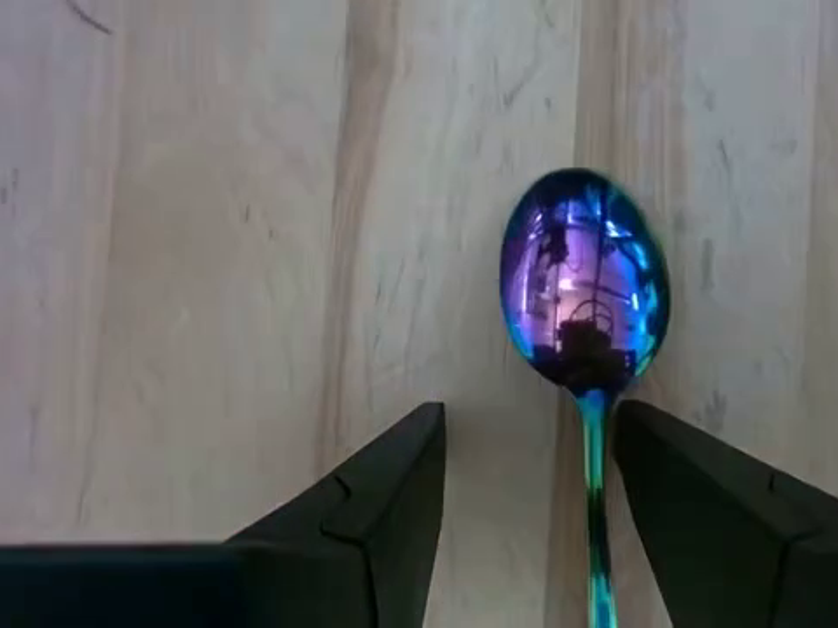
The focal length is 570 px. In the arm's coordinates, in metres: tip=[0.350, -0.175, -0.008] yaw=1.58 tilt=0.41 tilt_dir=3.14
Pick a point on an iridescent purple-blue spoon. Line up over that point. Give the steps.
Iridescent purple-blue spoon: at (585, 288)
Where the gripper would land: (528, 418)
Offset right in the image ~ 0.008 m
Offset up in the image ~ 0.023 m
Image right, in the arm's axes = (cos(yaw), sin(yaw)) = (cos(1.58), sin(1.58)) = (-0.009, 1.000)
Image up, in the arm's axes = (-sin(yaw), cos(yaw)) = (-1.000, -0.009)
Move = offset right * image right + offset up * image up = 0.008 * (-0.009, 1.000) + 0.023 * (-1.000, -0.009) = (-0.023, 0.008) m
New position = tip + move = (0.350, -0.175) + (-0.023, 0.008) = (0.327, -0.167) m
Distance to move = sqrt((-0.023)**2 + 0.008**2) = 0.024 m
Lined up already (within 0.02 m)? 0.024 >= 0.02, so no
